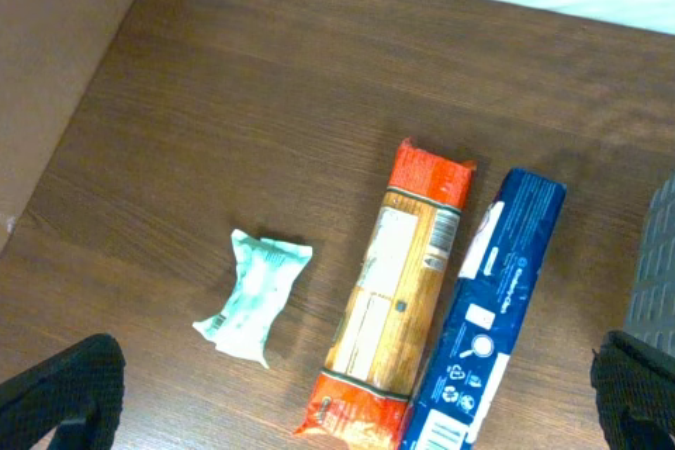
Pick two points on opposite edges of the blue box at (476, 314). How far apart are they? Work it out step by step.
Actual size ~ 6.1 cm
Endpoints: (451, 305), (521, 331)
Size in pixels = sqrt((521 - 451)**2 + (331 - 305)**2) = 75 px
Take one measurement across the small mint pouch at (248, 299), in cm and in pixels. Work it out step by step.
Actual size ~ 11.5 cm
Endpoints: (227, 353), (273, 239)
Size in pixels = sqrt((273 - 227)**2 + (353 - 239)**2) = 123 px
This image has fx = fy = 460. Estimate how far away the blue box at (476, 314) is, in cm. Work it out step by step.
Distance = focal length * actual size / size in pixels = 460 * 6.1 / 75 = 37.4 cm
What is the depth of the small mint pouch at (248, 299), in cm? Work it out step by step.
Distance = focal length * actual size / size in pixels = 460 * 11.5 / 123 = 43.0 cm
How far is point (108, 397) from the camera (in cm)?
7.9
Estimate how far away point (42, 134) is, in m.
0.529
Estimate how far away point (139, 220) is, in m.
0.511
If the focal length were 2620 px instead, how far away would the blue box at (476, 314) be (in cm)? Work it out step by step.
Distance = focal length * actual size / size in pixels = 2620 * 6.1 / 75 = 213.1 cm
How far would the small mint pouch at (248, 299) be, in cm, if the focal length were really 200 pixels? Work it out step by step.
Distance = focal length * actual size / size in pixels = 200 * 11.5 / 123 = 18.7 cm
